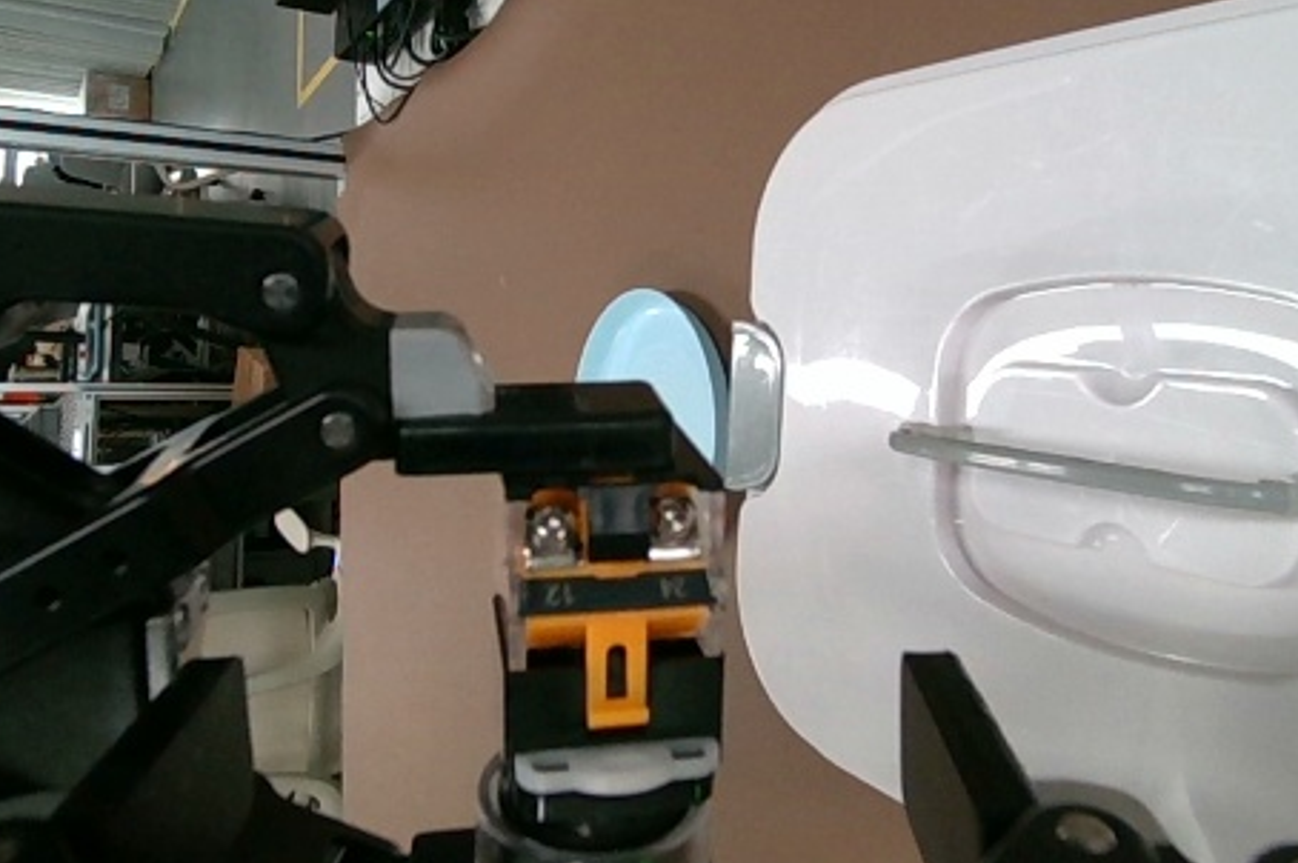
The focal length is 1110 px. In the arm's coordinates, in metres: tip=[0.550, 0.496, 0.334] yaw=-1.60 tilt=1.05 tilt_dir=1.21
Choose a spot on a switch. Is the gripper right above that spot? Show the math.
Switch: at (610, 652)
Spot straight below the gripper: (1262, 586)
Gap right in the picture ≈ 0.011 m (measured parallel to the ground, though from here the point appears left of the landing spot)
Gap up in the picture ≈ 0.005 m (measured parallel to the ground, though from here the point appears below the landing spot)
Picture right, in the arm's axes = (cos(yaw), sin(yaw)) = (cos(-1.60), sin(-1.60)) = (-0.029, -1.000)
Picture up, in the arm's axes = (-sin(yaw), cos(yaw)) = (1.000, -0.029)
Move = gap right * picture right + gap up * picture up = 0.011 * (-0.029, -1.000) + 0.005 * (1.000, -0.029) = (0.005, -0.011) m
Goal = tip + move = (0.550, 0.496) + (0.005, -0.011) = (0.555, 0.485) m
Distance to move = sqrt(0.005^2 + (-0.011)^2) = 0.012 m
Lined up (within 0.02 m)? 0.012 < 0.02, so yes
